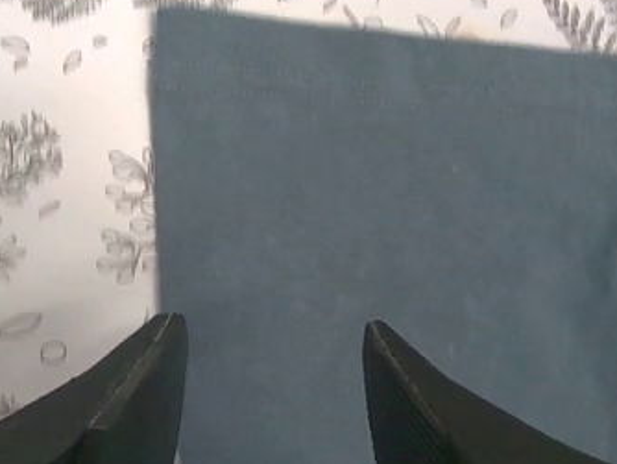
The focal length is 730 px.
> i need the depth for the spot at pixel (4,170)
Roughly 7.1 inches.
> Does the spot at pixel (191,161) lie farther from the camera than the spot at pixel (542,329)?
No.
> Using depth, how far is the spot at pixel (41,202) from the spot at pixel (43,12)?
Roughly 1.9 inches.
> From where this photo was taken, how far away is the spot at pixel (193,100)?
Roughly 7.7 inches.
